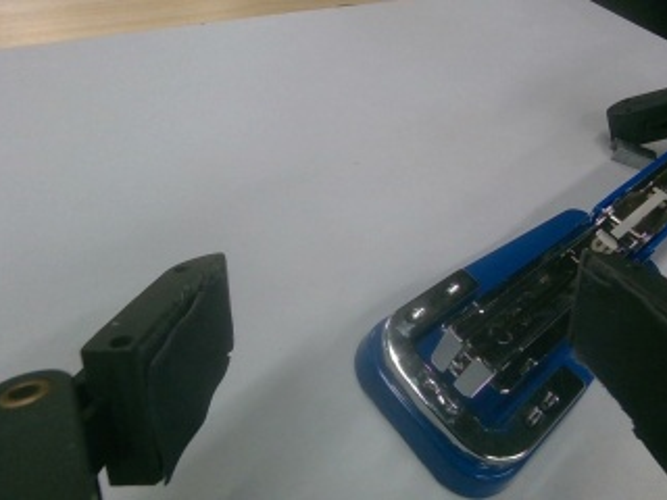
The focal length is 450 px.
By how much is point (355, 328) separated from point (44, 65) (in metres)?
0.193

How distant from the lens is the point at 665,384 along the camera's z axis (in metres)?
0.067

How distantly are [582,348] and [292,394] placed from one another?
80 mm

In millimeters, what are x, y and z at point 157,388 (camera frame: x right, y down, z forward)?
(-26, 20, 67)

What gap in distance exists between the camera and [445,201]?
20.4cm

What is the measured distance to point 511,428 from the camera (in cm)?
12.0

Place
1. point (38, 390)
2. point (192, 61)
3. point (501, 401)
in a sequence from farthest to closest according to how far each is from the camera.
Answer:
point (192, 61)
point (501, 401)
point (38, 390)

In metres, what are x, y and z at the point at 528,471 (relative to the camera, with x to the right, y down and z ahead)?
(0.058, 0.065, 0.130)

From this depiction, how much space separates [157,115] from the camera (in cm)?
20.8

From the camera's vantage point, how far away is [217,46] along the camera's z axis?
0.257 metres

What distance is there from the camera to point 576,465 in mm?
133

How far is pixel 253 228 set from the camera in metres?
0.174

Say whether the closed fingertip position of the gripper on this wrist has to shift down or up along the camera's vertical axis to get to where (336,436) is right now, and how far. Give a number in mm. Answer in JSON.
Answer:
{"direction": "down", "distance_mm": 45}

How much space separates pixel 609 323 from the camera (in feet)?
0.261

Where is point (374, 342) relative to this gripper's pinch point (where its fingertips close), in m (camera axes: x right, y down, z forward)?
(-0.003, 0.021, 0.025)

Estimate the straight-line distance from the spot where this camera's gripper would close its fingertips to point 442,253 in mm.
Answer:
76

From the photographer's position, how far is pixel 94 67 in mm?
224

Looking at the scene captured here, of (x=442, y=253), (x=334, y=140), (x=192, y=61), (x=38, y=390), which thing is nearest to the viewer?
(x=38, y=390)

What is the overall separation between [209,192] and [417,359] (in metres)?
0.106

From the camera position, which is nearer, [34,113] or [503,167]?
[34,113]

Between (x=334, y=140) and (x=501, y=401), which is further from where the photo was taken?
(x=334, y=140)

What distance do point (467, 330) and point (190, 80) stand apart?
0.191 meters

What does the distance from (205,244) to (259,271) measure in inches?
0.88

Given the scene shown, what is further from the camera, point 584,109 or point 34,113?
point 584,109

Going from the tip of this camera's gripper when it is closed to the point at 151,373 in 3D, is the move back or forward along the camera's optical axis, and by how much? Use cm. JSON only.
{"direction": "back", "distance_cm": 4.7}

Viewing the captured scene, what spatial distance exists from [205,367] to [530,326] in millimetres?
91

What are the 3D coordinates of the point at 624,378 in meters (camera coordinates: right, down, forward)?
(0.051, 0.022, 0.076)
